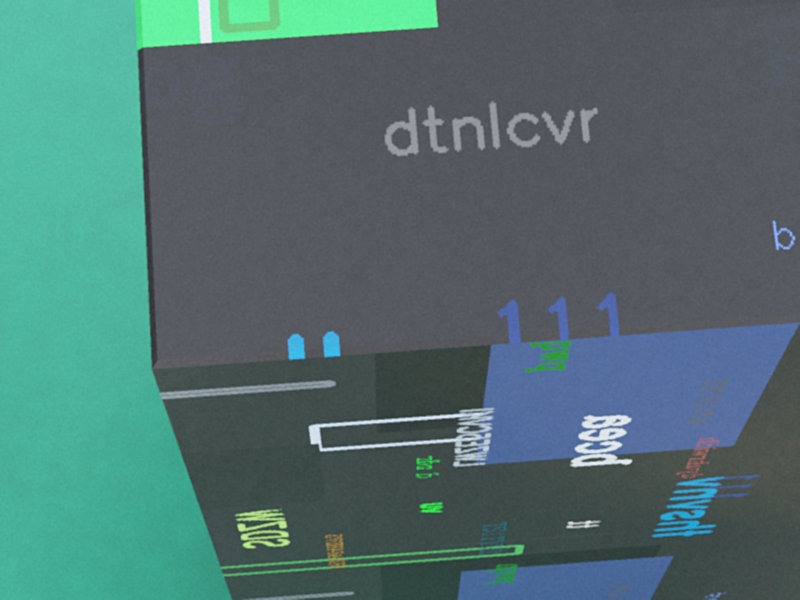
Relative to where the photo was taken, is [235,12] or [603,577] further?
[603,577]

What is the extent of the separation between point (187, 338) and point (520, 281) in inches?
1.58

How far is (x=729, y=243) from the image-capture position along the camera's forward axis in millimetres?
282

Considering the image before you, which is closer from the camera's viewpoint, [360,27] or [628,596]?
[360,27]

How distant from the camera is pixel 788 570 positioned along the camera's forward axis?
427 mm

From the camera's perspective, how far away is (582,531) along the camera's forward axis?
382 mm

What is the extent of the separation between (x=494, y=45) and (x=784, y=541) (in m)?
0.144

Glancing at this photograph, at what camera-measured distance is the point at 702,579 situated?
16.89 inches

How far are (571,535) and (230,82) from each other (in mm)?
126

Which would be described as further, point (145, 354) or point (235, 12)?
point (145, 354)

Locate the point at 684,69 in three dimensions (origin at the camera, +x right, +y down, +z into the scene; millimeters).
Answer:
(35, -28, 289)

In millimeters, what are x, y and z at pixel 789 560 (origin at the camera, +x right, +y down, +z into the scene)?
(69, 46, 418)

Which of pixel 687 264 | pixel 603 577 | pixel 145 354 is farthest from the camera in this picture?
pixel 145 354

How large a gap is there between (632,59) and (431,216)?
0.032 meters

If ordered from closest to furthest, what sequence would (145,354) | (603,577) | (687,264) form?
(687,264) < (603,577) < (145,354)

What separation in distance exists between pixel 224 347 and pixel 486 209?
0.117ft

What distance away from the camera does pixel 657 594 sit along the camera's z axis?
1.443 feet

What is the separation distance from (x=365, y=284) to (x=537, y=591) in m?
0.160

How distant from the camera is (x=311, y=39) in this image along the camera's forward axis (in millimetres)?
290

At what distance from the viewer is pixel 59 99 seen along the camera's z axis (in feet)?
1.993

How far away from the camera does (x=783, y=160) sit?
0.285 metres

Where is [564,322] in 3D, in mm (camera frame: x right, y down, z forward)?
(19, 3, 279)

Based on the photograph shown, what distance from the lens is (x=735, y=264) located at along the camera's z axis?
0.922 ft
